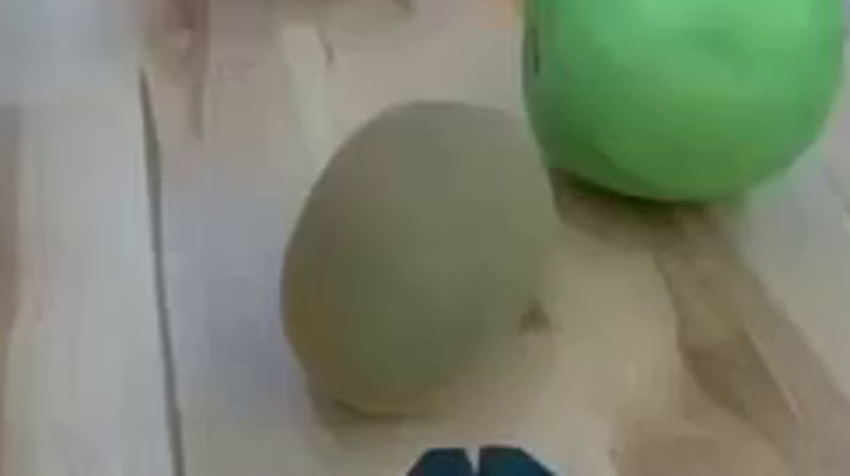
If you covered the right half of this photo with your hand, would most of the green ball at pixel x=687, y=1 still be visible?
no

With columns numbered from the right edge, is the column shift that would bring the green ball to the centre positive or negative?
positive

